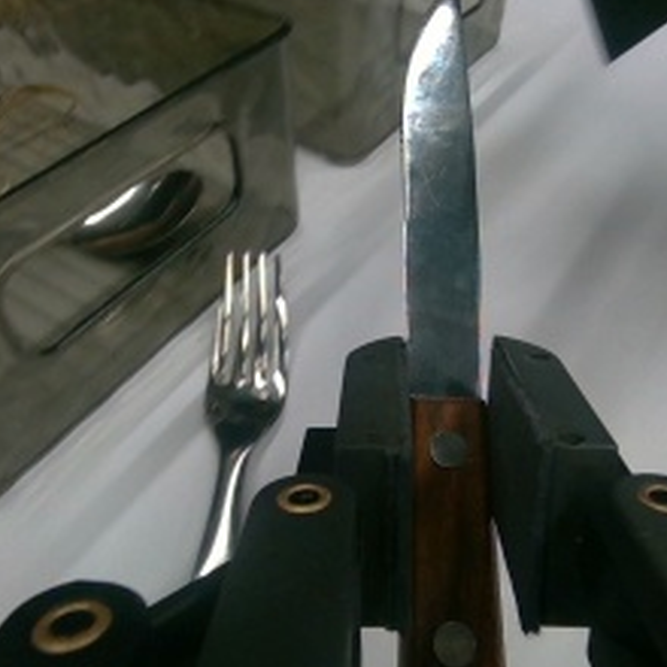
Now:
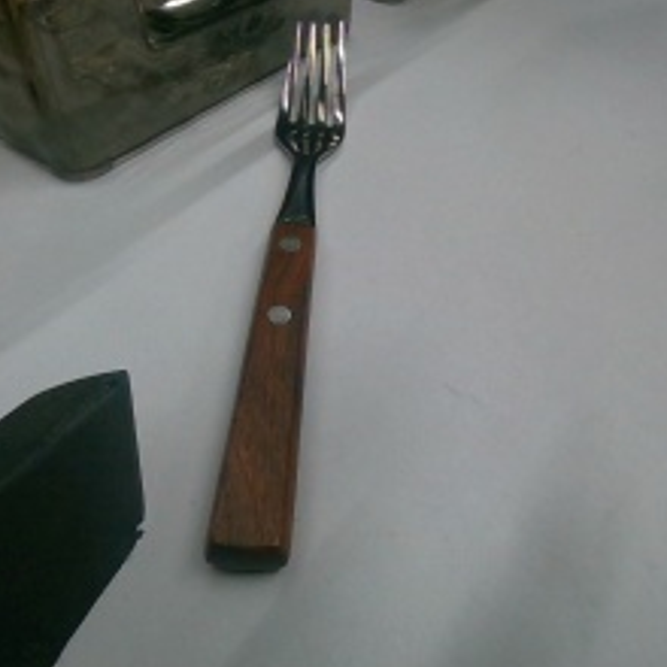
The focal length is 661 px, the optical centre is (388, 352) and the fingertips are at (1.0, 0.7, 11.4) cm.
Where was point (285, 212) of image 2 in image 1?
[211, 533]
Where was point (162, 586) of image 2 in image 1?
out of view
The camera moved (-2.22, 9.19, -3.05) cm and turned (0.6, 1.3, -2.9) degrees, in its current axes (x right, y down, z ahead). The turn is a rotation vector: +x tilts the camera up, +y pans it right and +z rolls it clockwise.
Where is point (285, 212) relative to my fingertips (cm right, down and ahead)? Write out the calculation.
Same point in image 1: (211, 533)
Lens distortion: small
With the camera's turn undone = (211, 533) rotated by (-0.6, -1.3, 2.9) degrees = (185, 532)
Parallax in y = 532 - 212 = 320 px
Pixels from centre = 532 - 352 = 180 px
Depth = (focal length * move down - pixels from centre * move ahead) / parallax = (661 * 9.19 - 180 * (-3.05)) / 320 = (6074.59 - (-549)) / 320 = 6623.59 / 320 = 20.7 cm
Right of the camera = (x - centre x) * depth / focal length = (285 - 388) * 20.7 / 661 = -3.2 cm
Down from the camera = (y - centre y) * depth / focal length = (212 - 352) * 20.7 / 661 = -4.4 cm
Offset = (right, down, depth) - fingertips = (-3.2, -4.4, 20.7) - (1.0, 0.7, 11.4) = (-4.2, -5.1, 9.3) cm
Between the fingers? no
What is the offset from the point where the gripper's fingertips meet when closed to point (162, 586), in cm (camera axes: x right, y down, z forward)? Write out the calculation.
Same point in image 1: out of view, so can't triangulate
Estimated depth ~ 12.7 cm
Right of the camera = (x - centre x) * depth / focal length = (162 - 388) * 12.7 / 661 = -4.3 cm
Down from the camera = (y - centre y) * depth / focal length = (586 - 352) * 12.7 / 661 = 4.5 cm
Offset = (right, down, depth) - fingertips = (-4.3, 4.5, 12.7) - (1.0, 0.7, 11.4) = (-5.3, 3.8, 1.3) cm
Between the fingers? no
